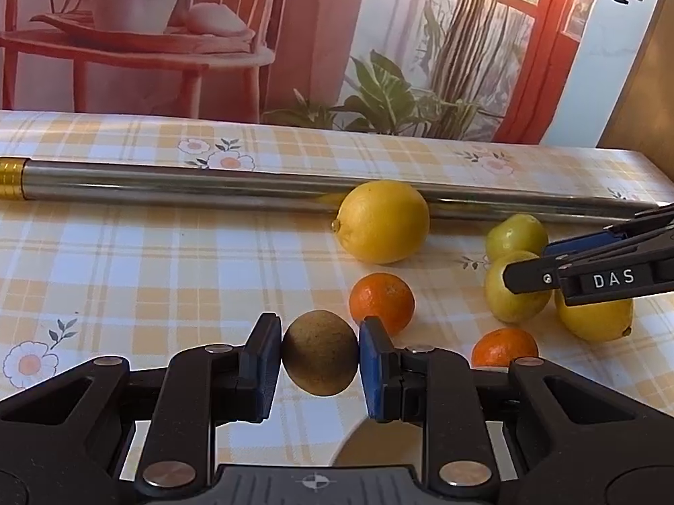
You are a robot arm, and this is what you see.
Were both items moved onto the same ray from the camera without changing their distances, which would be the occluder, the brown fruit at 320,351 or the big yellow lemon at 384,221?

the brown fruit

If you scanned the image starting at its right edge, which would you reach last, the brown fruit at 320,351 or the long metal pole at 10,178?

the long metal pole

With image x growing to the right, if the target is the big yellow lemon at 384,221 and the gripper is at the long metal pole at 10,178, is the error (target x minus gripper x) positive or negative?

positive

